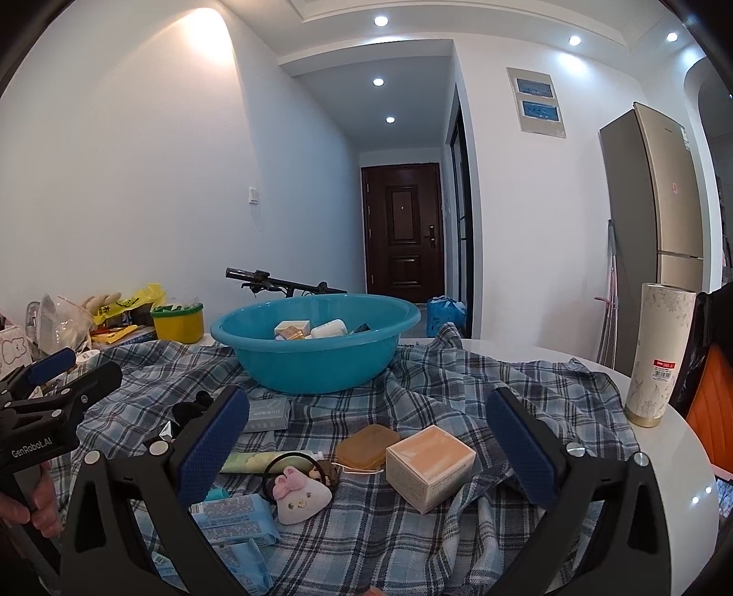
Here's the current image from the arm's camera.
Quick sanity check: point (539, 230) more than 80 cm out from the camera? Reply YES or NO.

YES

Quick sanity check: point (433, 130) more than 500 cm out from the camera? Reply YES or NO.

NO

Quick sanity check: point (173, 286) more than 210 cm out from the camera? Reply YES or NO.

NO

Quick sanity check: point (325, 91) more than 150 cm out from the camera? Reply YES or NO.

YES

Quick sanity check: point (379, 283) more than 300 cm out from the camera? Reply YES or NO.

YES

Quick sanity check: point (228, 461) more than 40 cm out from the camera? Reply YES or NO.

NO

